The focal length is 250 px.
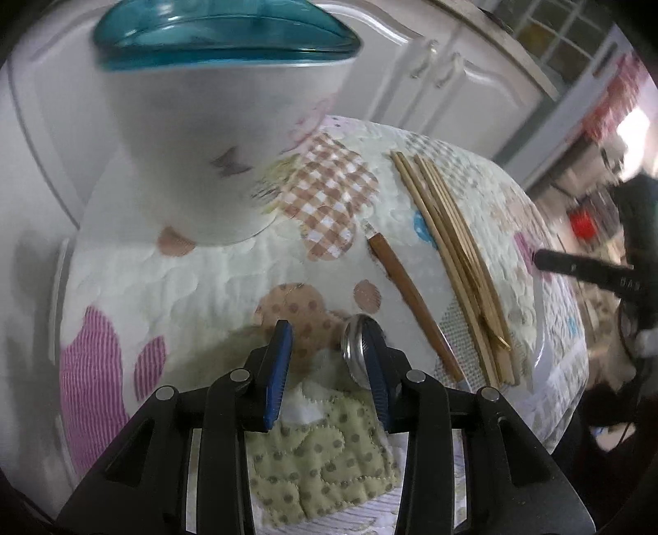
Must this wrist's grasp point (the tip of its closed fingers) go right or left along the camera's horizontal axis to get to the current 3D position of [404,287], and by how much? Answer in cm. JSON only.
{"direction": "right", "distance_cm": 5.4}

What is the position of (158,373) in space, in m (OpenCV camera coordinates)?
(-0.085, 0.053, 0.101)

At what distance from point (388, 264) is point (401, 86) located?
0.482m

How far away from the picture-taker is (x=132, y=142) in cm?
6.7

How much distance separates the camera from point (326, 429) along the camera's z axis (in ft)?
0.368

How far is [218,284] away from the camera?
13.3cm

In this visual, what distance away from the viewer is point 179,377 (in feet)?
0.341

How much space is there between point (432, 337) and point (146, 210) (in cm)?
21.2

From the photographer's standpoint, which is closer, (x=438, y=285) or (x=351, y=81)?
(x=438, y=285)

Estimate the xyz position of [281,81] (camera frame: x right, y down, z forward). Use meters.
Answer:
(-0.013, -0.056, 0.060)

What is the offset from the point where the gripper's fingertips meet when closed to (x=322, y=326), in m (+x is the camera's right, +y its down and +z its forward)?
(-0.001, -0.003, 0.008)

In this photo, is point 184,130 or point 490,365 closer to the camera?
point 184,130

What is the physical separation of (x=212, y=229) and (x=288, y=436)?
116 mm

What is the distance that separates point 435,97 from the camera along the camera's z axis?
0.458m

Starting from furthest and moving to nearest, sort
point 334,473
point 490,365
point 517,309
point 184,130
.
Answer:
point 517,309 → point 490,365 → point 334,473 → point 184,130

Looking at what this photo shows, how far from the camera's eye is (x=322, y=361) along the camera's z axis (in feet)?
0.423

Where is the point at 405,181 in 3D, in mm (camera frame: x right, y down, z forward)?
(75, -82, 221)

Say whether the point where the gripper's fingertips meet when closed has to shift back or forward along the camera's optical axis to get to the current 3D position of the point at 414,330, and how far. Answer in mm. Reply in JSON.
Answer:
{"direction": "forward", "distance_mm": 23}

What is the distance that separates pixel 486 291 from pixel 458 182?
0.146 meters

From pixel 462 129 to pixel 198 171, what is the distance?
0.746 m

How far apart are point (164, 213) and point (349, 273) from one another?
4.66 inches

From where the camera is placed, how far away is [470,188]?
264 mm

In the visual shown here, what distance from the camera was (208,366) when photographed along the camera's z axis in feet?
0.366

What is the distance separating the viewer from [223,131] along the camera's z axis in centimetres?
6.9

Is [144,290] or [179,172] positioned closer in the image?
[179,172]

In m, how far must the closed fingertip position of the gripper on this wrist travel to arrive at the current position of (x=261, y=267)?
0.053

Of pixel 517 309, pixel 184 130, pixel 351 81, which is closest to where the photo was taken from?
pixel 184 130
